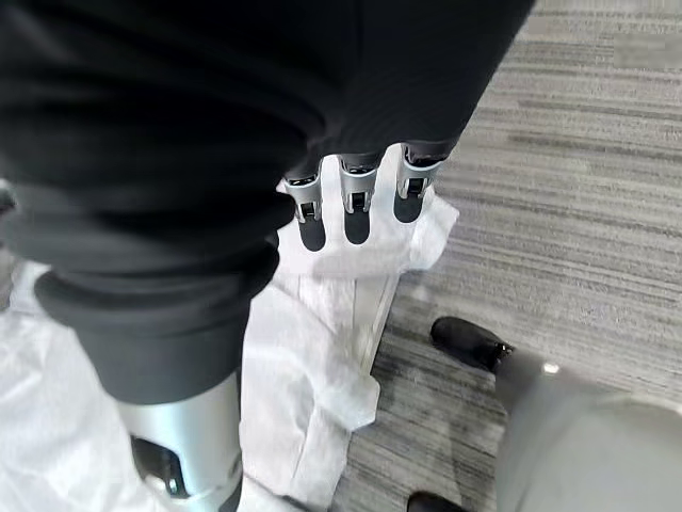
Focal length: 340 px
In three-dimensional space, how far apart are the point at (537, 168) and the point at (225, 293)? Use a full sentence. Answer: The 3D distance between the point at (537, 168) and the point at (225, 293) comes to 72.0 cm.
Please report the distance between the lens and the point at (537, 168). Use a full sentence. Answer: The depth at the point at (537, 168) is 62.0 cm.
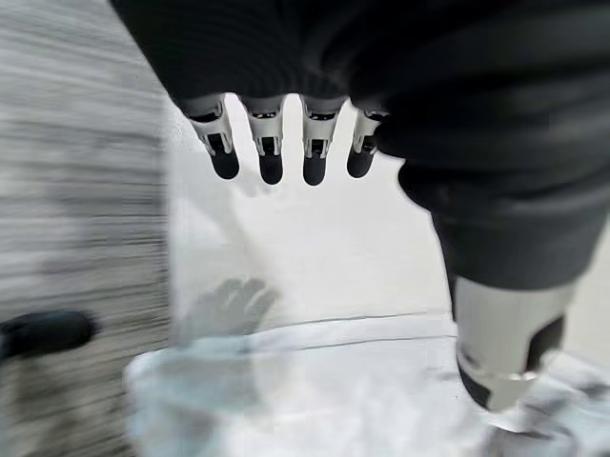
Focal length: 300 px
In three-dimensional space, how far apart are the point at (543, 380) and the point at (118, 142)? Use a full sentence. Answer: The 3D distance between the point at (543, 380) and the point at (118, 142) comes to 77.2 cm.
Please report the distance between the lens and the point at (543, 380). Use a full sentence. Answer: The depth at the point at (543, 380) is 36.4 cm.
